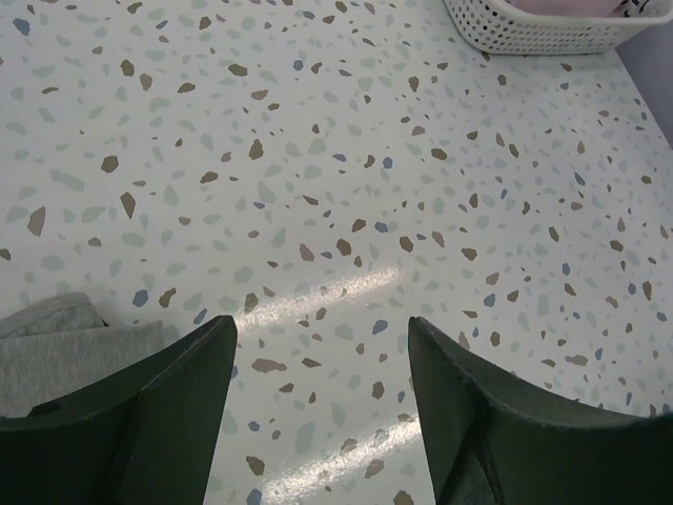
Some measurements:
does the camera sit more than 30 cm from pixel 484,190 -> Yes.
